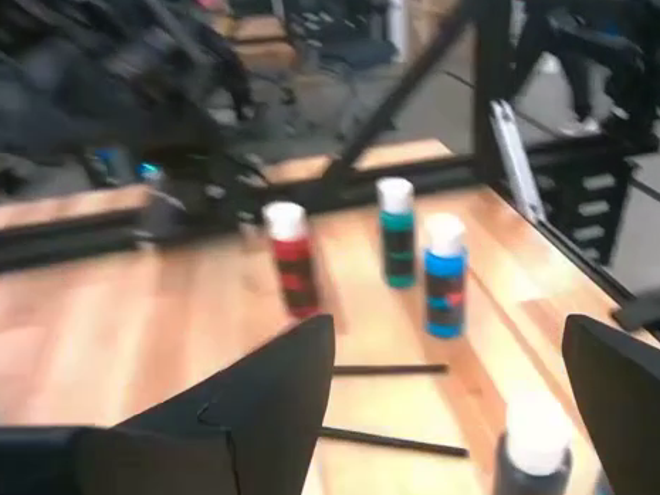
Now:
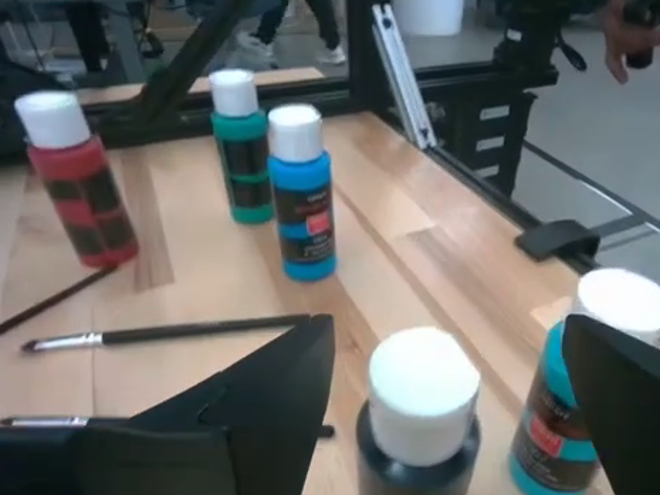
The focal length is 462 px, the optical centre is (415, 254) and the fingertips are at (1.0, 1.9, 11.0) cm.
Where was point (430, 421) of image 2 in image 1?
[542, 450]
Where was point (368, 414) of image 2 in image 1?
[504, 442]
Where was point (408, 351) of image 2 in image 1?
[527, 402]
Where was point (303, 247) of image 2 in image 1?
[442, 313]
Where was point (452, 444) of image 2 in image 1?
[552, 465]
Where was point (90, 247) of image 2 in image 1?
[295, 303]
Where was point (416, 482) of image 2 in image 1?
[530, 485]
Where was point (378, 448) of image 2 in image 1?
[510, 462]
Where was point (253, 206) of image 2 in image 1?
[401, 275]
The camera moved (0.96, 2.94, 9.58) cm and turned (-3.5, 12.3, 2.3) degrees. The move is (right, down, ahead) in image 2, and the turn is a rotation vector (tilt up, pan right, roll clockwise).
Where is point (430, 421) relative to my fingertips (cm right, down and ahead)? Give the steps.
Same point in image 1: (542, 450)
Lens distortion: small, but the point shifts too little to triangulate reliably
Depth by eye ≈ 10.3 cm
Right of the camera = (x − centre x) × depth ÷ focal length = (430 − 415) × 10.3 ÷ 462 = 0.3 cm
Down from the camera = (y − centre y) × depth ÷ focal length = (421 − 254) × 10.3 ÷ 462 = 3.7 cm
Offset = (right, down, depth) − fingertips = (0.3, 3.7, 10.3) − (1.0, 1.9, 11.0) = (-0.7, 1.8, -0.7) cm
Is that point where the fingertips would close? maybe
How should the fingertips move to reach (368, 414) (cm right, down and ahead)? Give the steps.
Same point in image 1: (504, 442)
Lens distortion: small
Without the rotation = (504, 442) rotated by (3.5, -12.3, -2.3) degrees = (409, 405)
Disparity in x = 409 − 368 = 41 px
Pixels from centre = 409 − 415 = -6 px
Depth = (focal length × move right − pixels from centre × move ahead) ÷ disparity = (462 × 0.96 − (-6) × 9.58) ÷ 41 = (443.52 − (-57.48)) ÷ 41 = 501 ÷ 41 = 12.2 cm
Right of the camera = (x − centre x) × depth ÷ focal length = (368 − 415) × 12.2 ÷ 462 = -1.2 cm
Down from the camera = (y − centre y) × depth ÷ focal length = (414 − 254) × 12.2 ÷ 462 = 4.2 cm
Offset = (right, down, depth) − fingertips = (-1.2, 4.2, 12.2) − (1.0, 1.9, 11.0) = (-2.2, 2.3, 1.2) cm
Is that point where the fingertips would close? no
